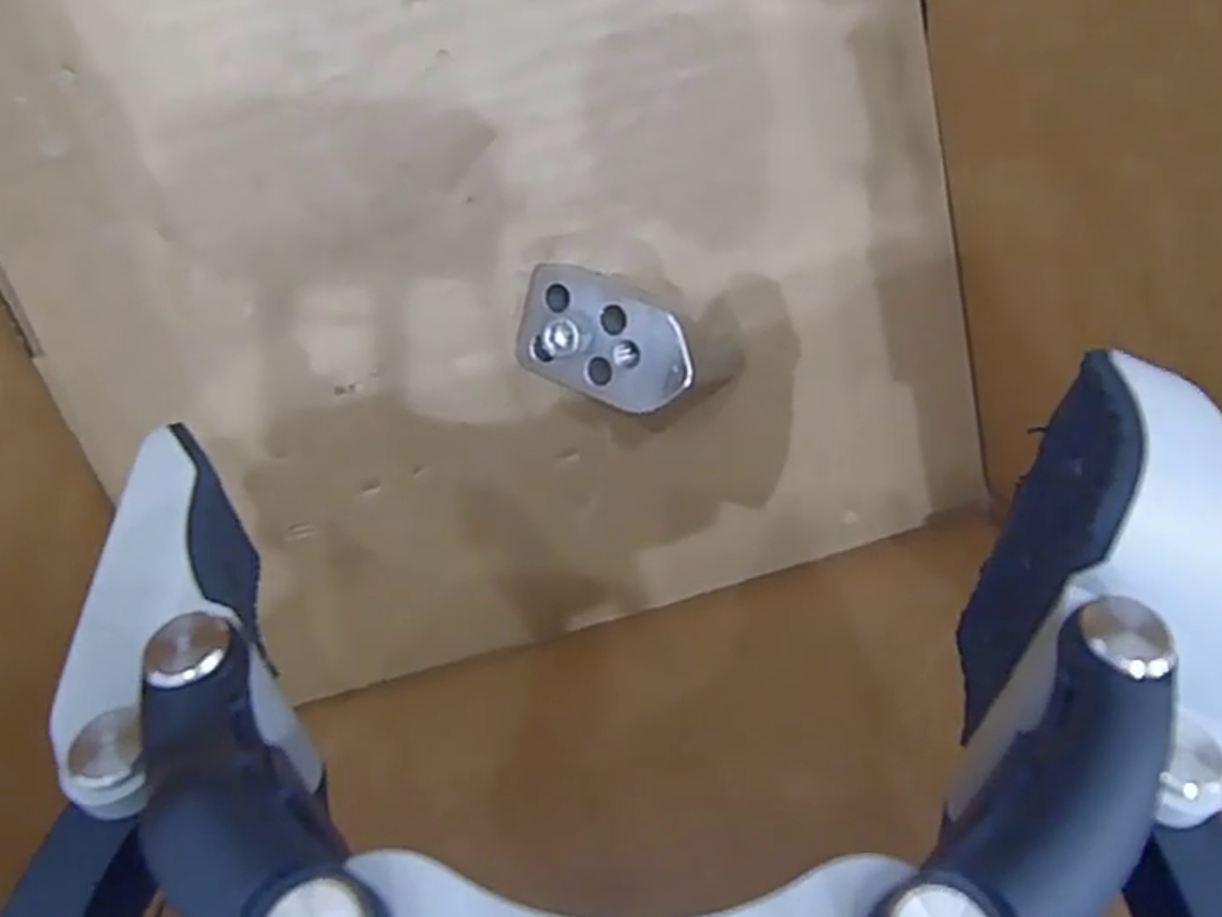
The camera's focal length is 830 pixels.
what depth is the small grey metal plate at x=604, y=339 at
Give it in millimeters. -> 183 mm
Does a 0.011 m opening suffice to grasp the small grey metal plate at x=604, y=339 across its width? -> no
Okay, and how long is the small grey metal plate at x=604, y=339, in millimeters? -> 44 mm
